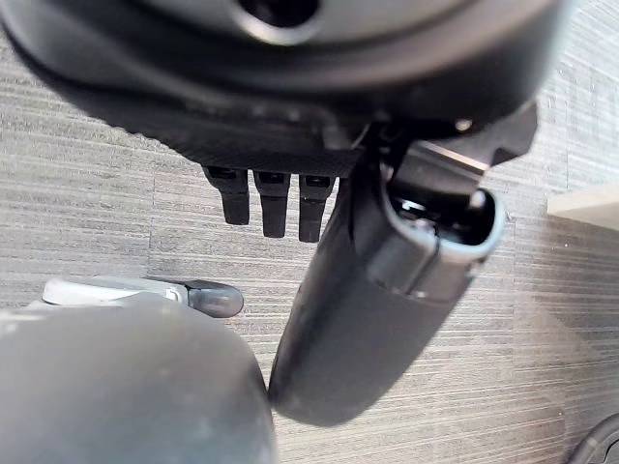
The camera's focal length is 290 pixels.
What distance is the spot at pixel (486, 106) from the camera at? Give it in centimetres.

about 5.1 cm

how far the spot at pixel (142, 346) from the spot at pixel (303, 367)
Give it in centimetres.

about 9.2 cm

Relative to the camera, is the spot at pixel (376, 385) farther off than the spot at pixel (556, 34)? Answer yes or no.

yes

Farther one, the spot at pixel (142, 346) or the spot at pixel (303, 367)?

the spot at pixel (142, 346)

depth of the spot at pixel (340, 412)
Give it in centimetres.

about 10.7 cm

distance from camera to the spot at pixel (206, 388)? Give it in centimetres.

about 13.1 cm

